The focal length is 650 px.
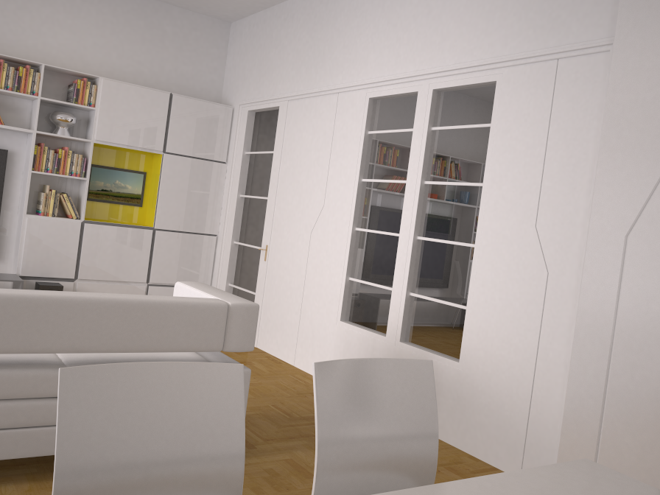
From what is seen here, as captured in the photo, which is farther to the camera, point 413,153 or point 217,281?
point 217,281

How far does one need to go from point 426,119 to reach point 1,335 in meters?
3.11

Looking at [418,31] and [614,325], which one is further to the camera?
[418,31]

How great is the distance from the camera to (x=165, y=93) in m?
6.94

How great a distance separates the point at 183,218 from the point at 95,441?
5.82 m

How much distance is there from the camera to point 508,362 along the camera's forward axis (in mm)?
3923

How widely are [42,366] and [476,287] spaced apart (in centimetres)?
256

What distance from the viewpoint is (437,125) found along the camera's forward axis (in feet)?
15.3

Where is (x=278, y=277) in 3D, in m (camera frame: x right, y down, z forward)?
(-0.50, 0.28, 6.27)

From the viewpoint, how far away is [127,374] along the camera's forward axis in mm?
1634

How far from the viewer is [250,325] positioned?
11.4 ft

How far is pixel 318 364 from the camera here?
6.32 ft

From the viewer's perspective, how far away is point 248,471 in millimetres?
3411

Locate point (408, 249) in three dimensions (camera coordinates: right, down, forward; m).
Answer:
(0.57, 0.01, 4.75)

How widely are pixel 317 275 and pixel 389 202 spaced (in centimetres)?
105

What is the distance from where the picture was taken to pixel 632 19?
10.6ft

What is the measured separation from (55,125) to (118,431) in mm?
5811

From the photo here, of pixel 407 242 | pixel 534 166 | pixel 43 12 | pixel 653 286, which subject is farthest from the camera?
pixel 43 12

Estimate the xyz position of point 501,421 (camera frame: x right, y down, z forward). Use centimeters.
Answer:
(103, 104, 394)

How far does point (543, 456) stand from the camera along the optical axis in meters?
3.67

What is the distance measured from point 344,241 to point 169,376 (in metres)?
3.78

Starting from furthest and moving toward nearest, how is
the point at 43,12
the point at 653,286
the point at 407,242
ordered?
the point at 43,12
the point at 407,242
the point at 653,286

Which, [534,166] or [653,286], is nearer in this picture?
[653,286]
